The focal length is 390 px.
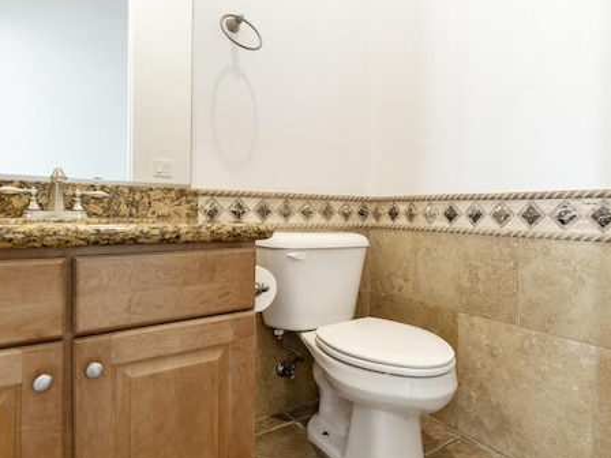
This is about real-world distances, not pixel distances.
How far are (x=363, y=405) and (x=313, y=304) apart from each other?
39 centimetres

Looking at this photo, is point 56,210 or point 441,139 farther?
point 441,139

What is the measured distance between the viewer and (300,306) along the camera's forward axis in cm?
142

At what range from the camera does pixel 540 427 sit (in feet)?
3.84

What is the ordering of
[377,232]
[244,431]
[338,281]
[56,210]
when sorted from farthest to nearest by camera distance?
[377,232]
[338,281]
[56,210]
[244,431]

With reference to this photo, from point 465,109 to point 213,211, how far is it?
1.00 m

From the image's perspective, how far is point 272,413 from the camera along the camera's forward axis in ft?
5.34

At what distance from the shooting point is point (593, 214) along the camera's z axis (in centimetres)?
106

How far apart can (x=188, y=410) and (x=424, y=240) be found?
106 centimetres

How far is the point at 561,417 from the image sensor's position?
1118 mm

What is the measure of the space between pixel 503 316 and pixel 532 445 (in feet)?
1.33

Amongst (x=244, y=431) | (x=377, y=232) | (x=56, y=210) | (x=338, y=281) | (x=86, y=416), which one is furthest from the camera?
(x=377, y=232)

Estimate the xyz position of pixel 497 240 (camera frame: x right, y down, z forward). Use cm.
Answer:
(66, 4, 130)

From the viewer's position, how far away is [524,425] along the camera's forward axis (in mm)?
1216

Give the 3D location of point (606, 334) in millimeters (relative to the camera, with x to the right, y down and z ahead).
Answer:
(840, 294, 1025)

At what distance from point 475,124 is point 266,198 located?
83 centimetres

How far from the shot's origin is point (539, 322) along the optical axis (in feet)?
3.87

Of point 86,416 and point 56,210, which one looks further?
point 56,210

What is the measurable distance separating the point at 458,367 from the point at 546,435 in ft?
1.12

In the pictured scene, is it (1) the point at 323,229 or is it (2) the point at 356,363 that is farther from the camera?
(1) the point at 323,229

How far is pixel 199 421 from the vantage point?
91cm

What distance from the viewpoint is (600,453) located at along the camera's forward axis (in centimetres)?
103

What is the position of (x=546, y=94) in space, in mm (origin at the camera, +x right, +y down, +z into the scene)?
(752, -419, 1170)
